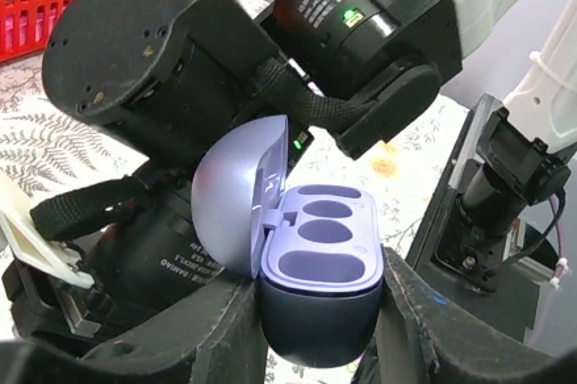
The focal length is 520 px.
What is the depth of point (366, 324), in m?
0.109
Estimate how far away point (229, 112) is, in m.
0.197
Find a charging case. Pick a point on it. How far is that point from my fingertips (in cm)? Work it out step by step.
Where the fingertips would meet: at (322, 255), depth ≈ 14.9 cm
Charging case: at (306, 241), depth ≈ 11.8 cm
Ahead = object depth − fingertip depth = 11.8 − 14.9 = -3.1 cm
Right of the fingertips ≈ -0.3 cm
Down from the fingertips ≈ -0.7 cm
Total distance = √(ahead² + right² + down²) = √((-3.1)² + (-0.3)² + (-0.7)²) = 3.2 cm
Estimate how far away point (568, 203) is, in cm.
67.0
